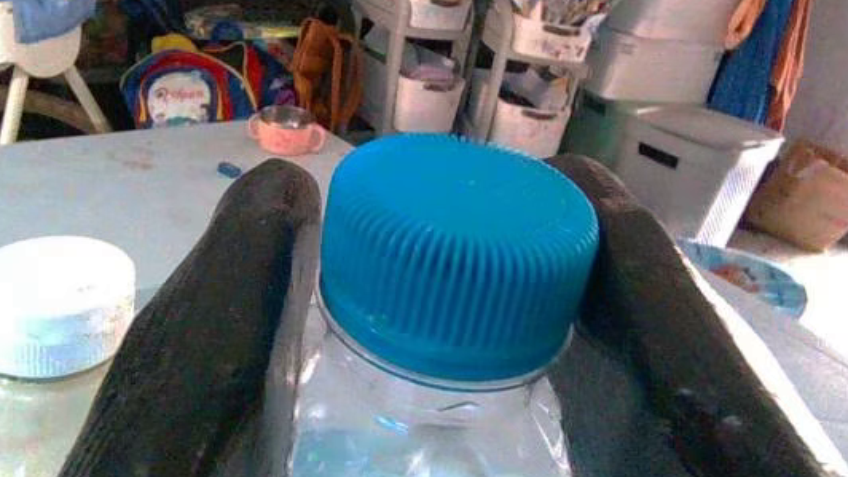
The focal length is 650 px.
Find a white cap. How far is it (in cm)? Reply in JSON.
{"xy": [48, 299], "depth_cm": 15.3}
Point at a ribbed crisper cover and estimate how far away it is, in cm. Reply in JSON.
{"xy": [459, 249], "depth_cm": 6.4}
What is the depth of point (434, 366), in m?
0.067
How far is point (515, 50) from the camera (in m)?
1.531
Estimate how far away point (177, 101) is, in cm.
142.7
